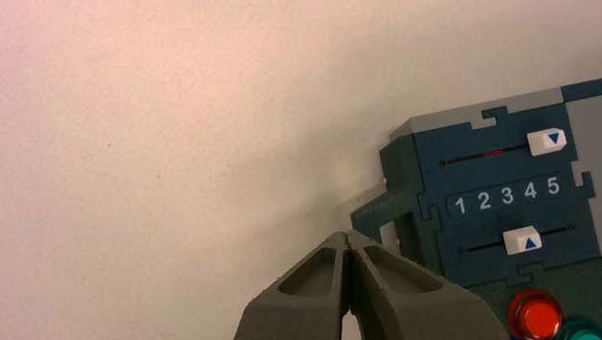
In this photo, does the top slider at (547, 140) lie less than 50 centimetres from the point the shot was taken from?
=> Yep
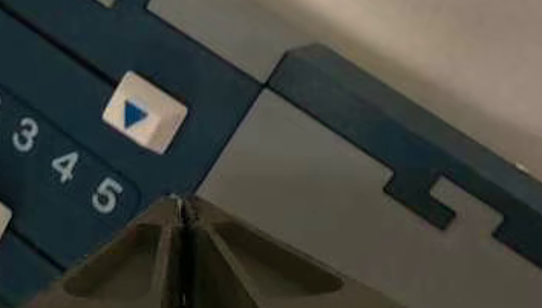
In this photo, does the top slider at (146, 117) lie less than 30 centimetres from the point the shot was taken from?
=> Yep
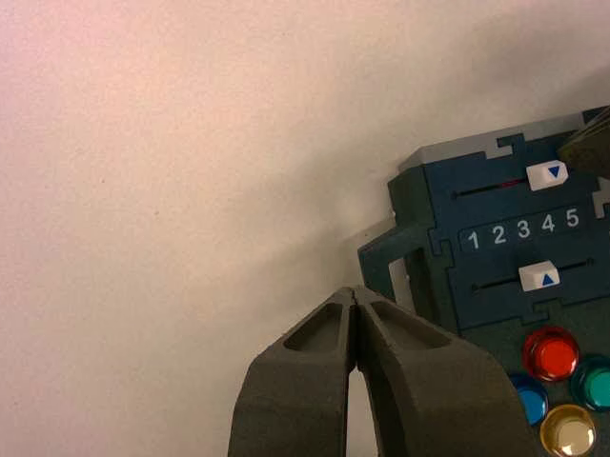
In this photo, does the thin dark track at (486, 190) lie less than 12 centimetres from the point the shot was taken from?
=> Nope
